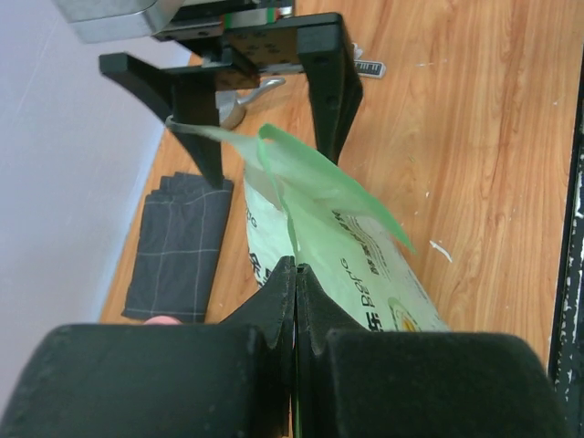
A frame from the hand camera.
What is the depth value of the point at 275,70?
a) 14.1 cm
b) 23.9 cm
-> b
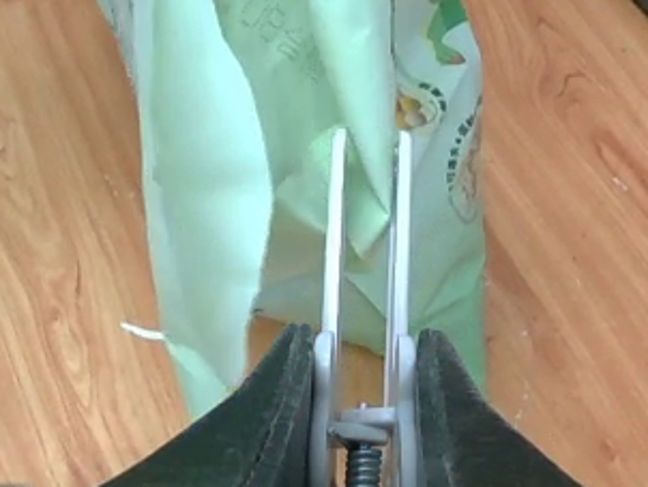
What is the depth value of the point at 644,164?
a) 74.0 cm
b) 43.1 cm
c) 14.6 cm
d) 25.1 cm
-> b
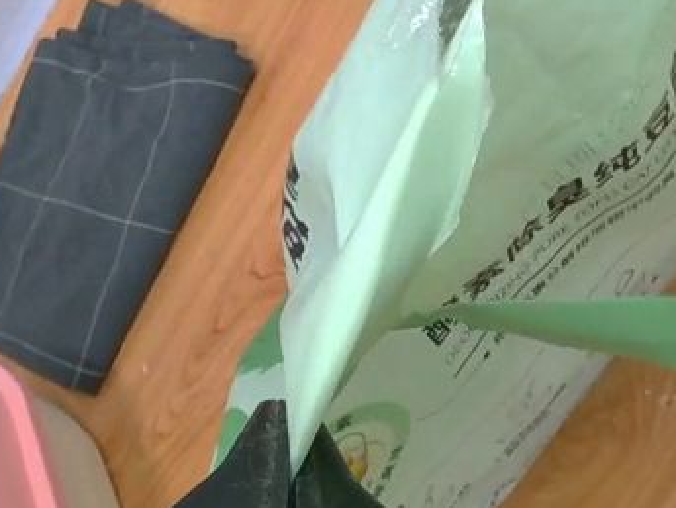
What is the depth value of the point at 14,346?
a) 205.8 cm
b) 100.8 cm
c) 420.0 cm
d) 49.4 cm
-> d
